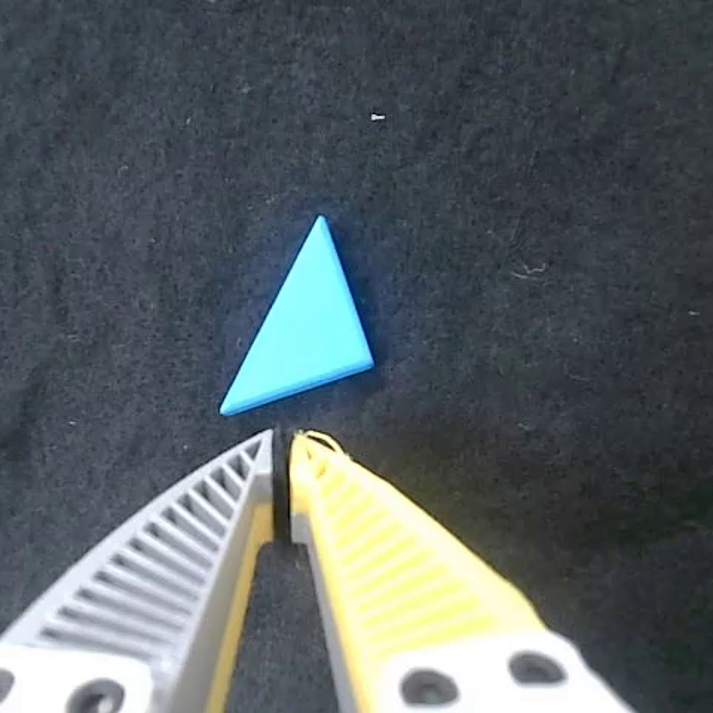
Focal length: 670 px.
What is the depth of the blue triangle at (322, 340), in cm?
14.1
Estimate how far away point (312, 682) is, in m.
0.14
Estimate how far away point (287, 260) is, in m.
0.15
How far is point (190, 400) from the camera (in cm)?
14.9
